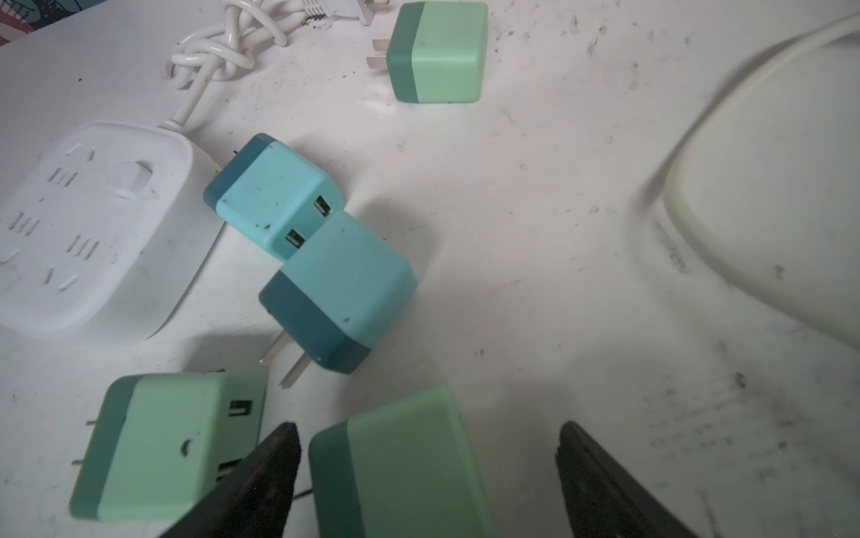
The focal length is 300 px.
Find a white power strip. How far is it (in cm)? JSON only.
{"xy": [109, 225], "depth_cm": 12.9}
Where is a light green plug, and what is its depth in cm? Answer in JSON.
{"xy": [177, 424], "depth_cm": 9.8}
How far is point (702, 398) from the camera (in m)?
0.099
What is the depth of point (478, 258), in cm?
12.9
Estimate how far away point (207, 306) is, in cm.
14.2
